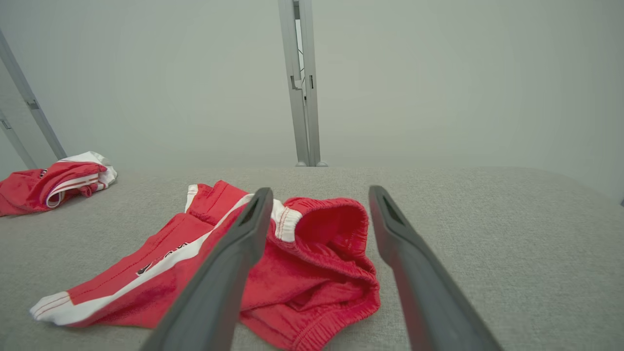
measured depth of the spot at pixel (238, 274)	72 mm
nearer of the spot at pixel (476, 123) and the spot at pixel (63, 172)	The spot at pixel (63, 172)
depth gap the spot at pixel (500, 131) vs the spot at pixel (359, 267)	430 mm
the spot at pixel (470, 171)-the spot at pixel (154, 264) closer to camera	The spot at pixel (154, 264)
point-to-point distance the spot at pixel (476, 123)–the spot at pixel (470, 171)	319 mm
